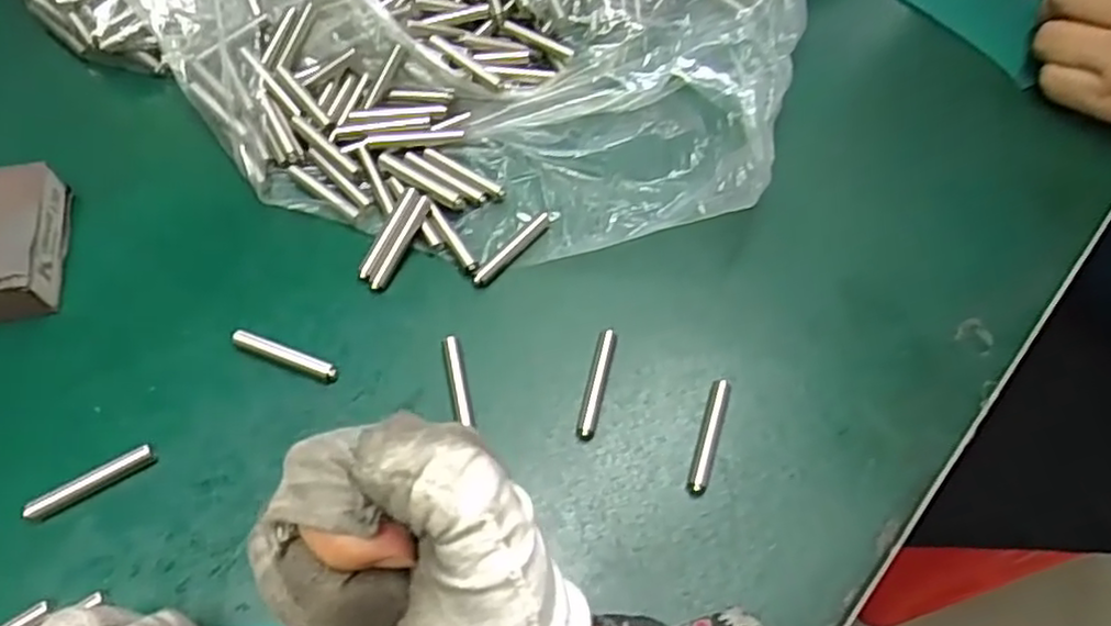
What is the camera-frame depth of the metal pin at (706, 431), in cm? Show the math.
Opposite edges: (723, 378), (694, 496)
Real size across the view ≈ 5.0 cm
Size in the image = √((723 - 694)² + (496 - 378)²) = 122 px
Focal length ≈ 740 px
Distance = focal length · real size / size in the image = 740 · 5.0 / 122 = 30.3 cm
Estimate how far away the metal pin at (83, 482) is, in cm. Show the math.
Opposite edges: (22, 518), (153, 451)
Real size across the view ≈ 5.8 cm
Size in the image = √((153 - 22)² + (518 - 451)²) = 147 px
Distance = focal length · real size / size in the image = 740 · 5.8 / 147 = 29.2 cm
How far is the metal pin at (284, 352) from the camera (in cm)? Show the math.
Opposite edges: (231, 334), (337, 376)
Real size across the view ≈ 4.9 cm
Size in the image = √((337 - 231)² + (376 - 334)²) = 114 px
Distance = focal length · real size / size in the image = 740 · 4.9 / 114 = 31.8 cm
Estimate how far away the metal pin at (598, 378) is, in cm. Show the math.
Opposite edges: (609, 328), (583, 440)
Real size across the view ≈ 4.9 cm
Size in the image = √((609 - 583)² + (440 - 328)²) = 115 px
Distance = focal length · real size / size in the image = 740 · 4.9 / 115 = 31.5 cm
